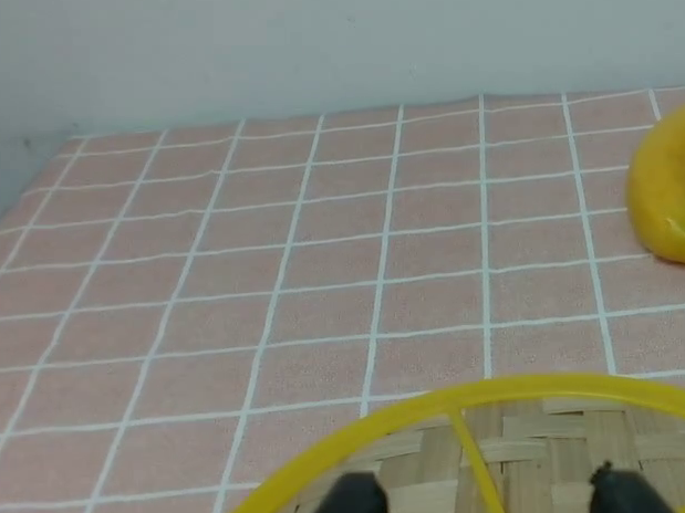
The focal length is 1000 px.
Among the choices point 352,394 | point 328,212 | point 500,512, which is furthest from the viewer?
point 328,212

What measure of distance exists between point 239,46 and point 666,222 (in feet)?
0.915

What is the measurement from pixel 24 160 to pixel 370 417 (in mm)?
376

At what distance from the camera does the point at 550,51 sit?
55.6 cm

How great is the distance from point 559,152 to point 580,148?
1.1 centimetres

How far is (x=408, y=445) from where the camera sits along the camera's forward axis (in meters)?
0.330

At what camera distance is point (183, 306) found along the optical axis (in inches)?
17.66

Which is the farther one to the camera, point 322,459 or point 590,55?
point 590,55

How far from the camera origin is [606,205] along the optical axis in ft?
1.502

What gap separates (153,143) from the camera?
0.598 meters

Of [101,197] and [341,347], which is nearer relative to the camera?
[341,347]

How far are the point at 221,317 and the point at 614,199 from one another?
188 mm

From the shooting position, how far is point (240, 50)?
579 millimetres

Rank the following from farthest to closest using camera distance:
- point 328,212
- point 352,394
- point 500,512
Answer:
point 328,212 > point 352,394 > point 500,512

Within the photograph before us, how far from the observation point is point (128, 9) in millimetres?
573

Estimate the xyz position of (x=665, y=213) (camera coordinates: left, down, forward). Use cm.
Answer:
(-13.4, -1.8, 40.5)

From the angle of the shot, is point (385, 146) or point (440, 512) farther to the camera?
point (385, 146)

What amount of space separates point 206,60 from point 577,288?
0.277m

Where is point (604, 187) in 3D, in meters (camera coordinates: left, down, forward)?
(-0.126, -0.034, 0.471)

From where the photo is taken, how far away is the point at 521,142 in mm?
525

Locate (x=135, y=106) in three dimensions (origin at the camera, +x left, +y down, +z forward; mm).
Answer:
(120, -87, 610)

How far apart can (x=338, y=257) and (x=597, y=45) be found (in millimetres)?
207

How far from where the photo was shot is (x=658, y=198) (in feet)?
1.351
